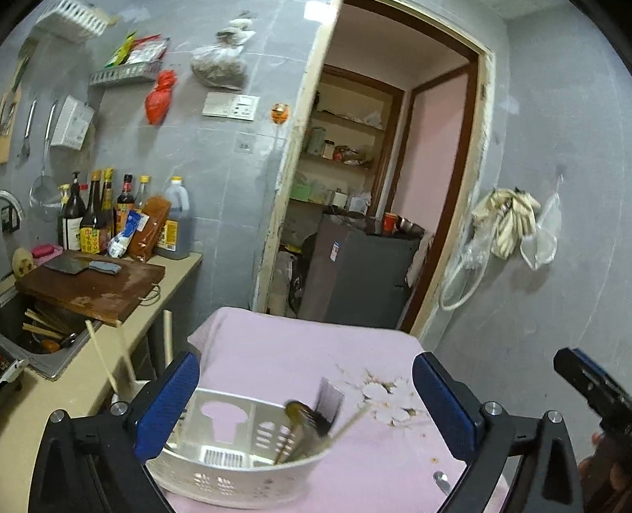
wooden cutting board pixel: x=93, y=282
shallower of the pink tablecloth seen at x=294, y=349 and point x=361, y=133: The pink tablecloth seen at x=294, y=349.
point x=509, y=161 camera depth: 79 cm.
